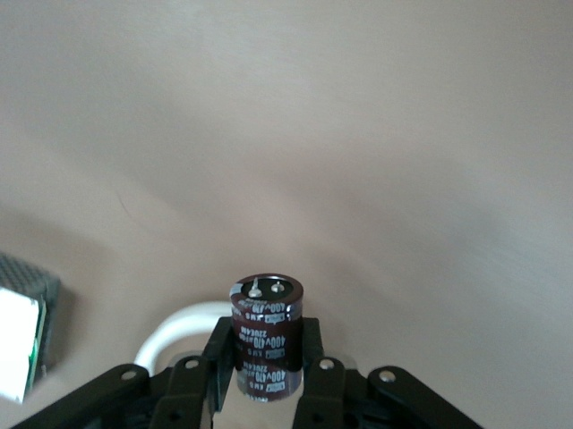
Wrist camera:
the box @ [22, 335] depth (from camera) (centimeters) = 27
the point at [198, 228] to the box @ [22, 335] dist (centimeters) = 16
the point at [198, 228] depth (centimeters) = 27
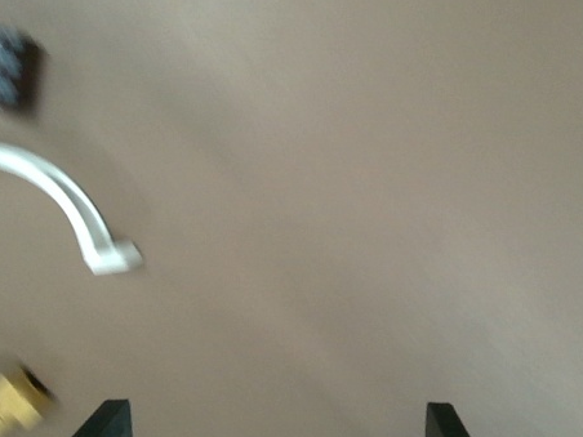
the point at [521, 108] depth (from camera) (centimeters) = 33
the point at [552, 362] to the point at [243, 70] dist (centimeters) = 30
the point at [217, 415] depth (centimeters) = 37
